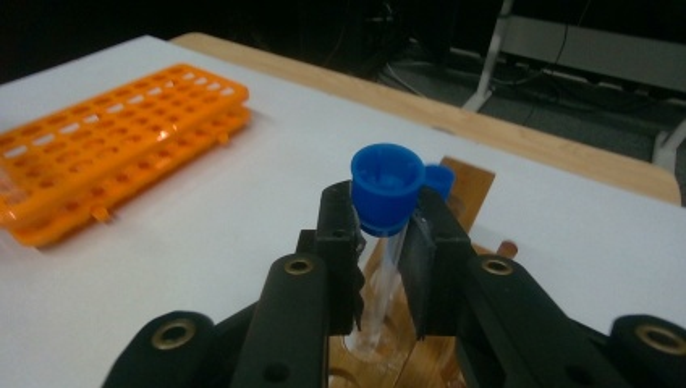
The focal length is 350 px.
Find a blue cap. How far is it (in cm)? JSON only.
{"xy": [387, 167], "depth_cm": 7.8}
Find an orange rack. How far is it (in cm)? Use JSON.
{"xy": [81, 157], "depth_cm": 29.5}
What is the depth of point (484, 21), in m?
1.87
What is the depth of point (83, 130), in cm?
32.4
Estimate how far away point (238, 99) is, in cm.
37.3
